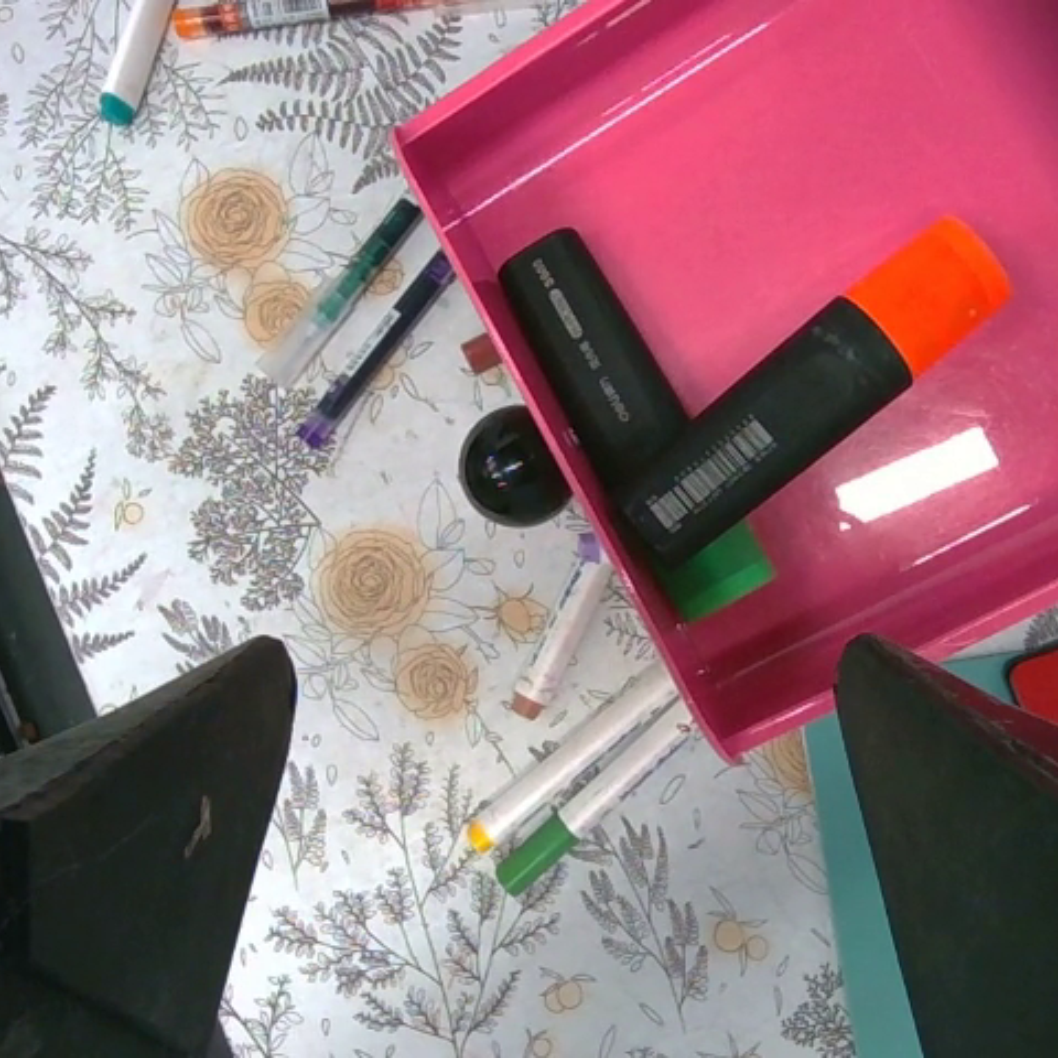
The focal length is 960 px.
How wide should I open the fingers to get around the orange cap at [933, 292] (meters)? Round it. About 0.03 meters.
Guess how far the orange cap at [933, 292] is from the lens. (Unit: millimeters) It's about 221 millimeters away.
